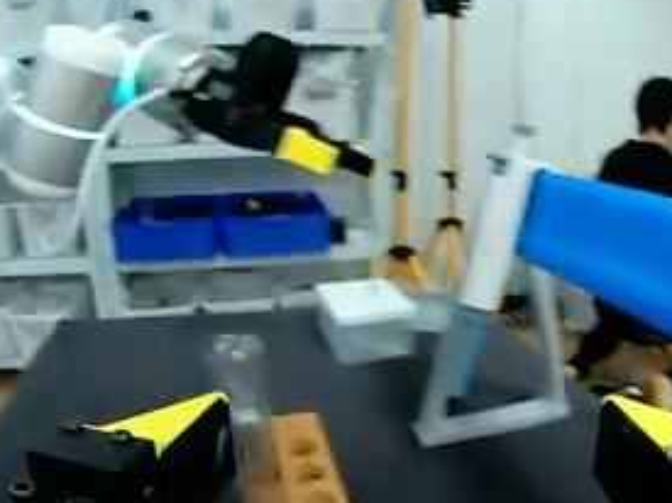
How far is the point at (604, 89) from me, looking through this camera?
2.631 m, roughly.

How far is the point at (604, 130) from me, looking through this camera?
2.688 m, roughly.

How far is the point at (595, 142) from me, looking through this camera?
2.693 m, roughly.

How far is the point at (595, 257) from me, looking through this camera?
0.286 m, roughly.

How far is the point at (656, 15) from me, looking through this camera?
2.592 m, roughly.

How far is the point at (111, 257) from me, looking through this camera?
1.883 m, roughly.

